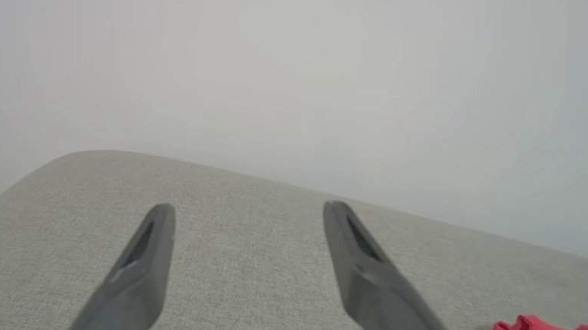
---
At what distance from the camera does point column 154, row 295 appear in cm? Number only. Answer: 8.0
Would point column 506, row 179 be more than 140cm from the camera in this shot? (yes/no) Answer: no
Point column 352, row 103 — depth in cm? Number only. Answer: 61.3
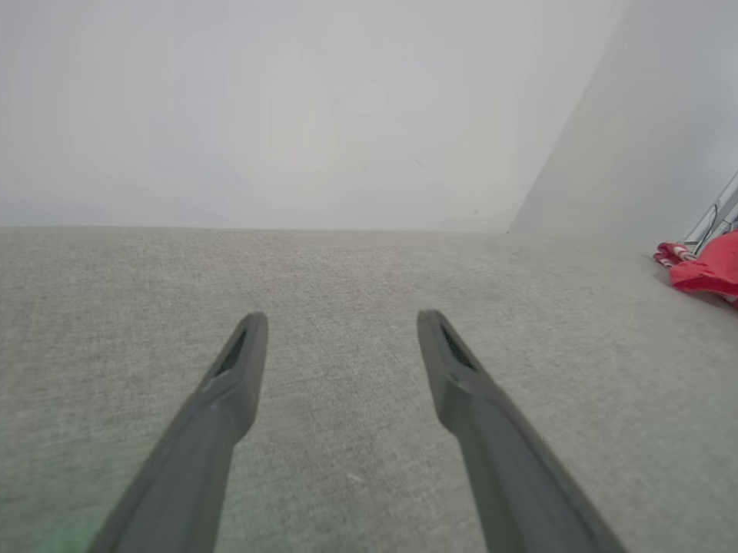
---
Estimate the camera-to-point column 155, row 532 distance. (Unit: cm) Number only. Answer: 5.2
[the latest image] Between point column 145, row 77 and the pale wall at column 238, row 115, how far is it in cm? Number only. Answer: 8.4
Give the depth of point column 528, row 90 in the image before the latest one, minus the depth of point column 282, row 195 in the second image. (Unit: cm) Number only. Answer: 18.9
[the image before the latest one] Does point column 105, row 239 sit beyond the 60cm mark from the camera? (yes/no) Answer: no
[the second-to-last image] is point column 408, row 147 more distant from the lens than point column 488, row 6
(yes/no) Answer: yes
